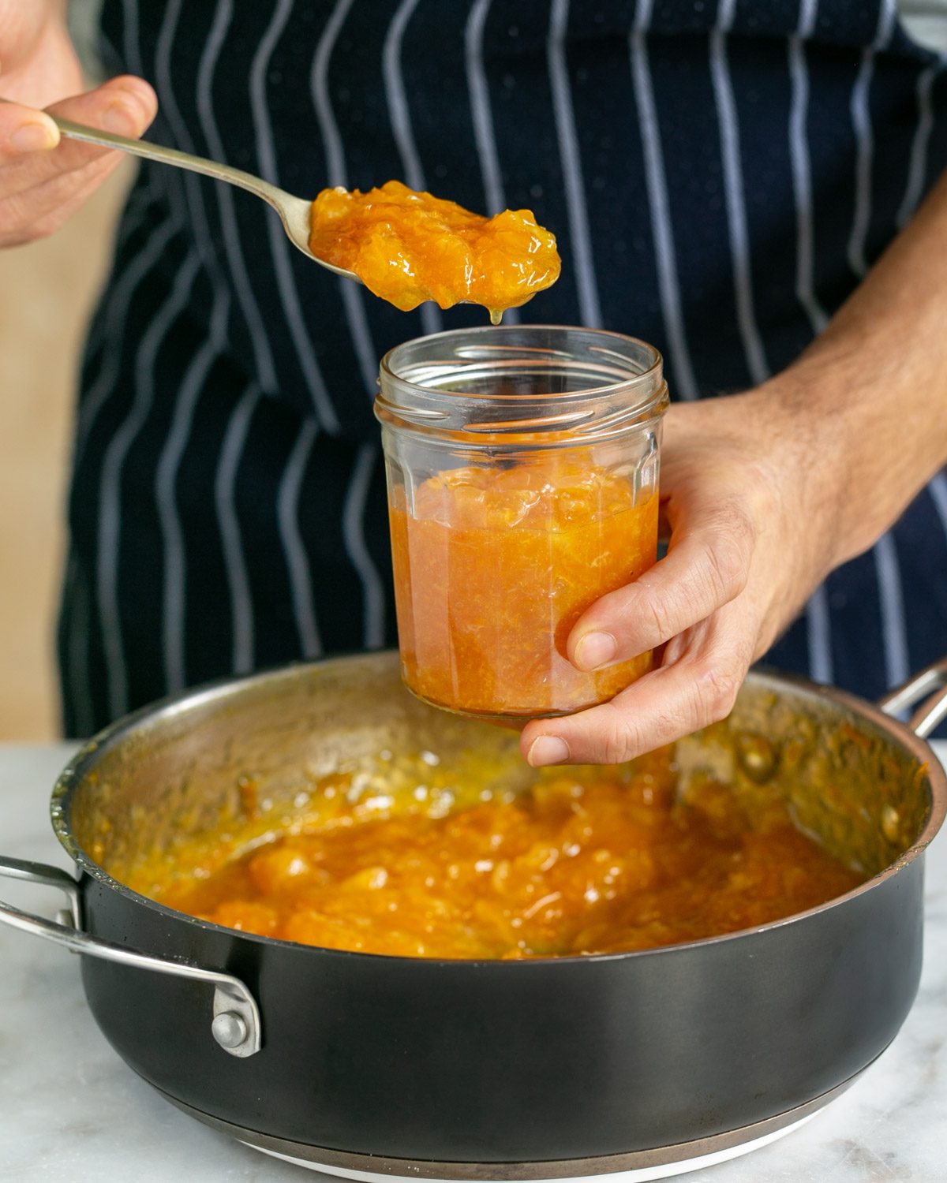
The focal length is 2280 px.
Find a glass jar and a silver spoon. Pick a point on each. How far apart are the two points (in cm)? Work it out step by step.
Glass jar: pixel (518, 506), depth: about 63.4 cm
Silver spoon: pixel (218, 172), depth: about 66.9 cm
Difference in the image plane: about 13.2 cm
Depth difference = 66.9 - 63.4 = 3.5 cm
Straight-line distance = sqrt(difference in the image plane^2 + depth difference^2) = sqrt(13.2^2 + 3.5^2) = 13.7 cm
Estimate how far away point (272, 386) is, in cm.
92.3
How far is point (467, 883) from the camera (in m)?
0.777
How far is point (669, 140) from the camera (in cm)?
84.3
